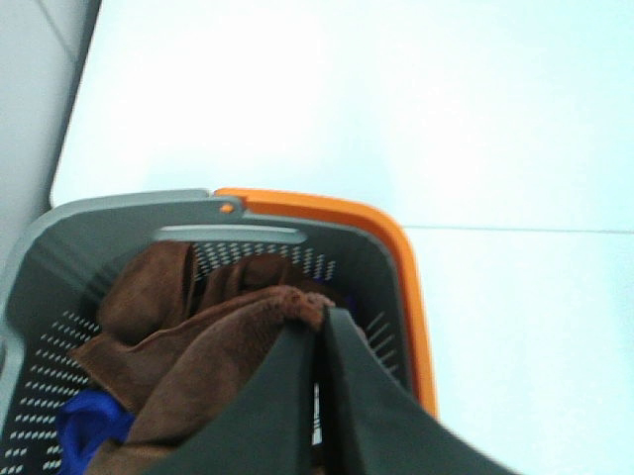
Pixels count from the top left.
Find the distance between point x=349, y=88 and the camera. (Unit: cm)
Approx. 59.9 centimeters
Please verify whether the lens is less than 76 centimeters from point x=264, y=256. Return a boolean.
True
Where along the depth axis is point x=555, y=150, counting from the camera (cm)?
Approx. 57.8 centimeters
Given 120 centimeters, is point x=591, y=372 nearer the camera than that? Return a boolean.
True
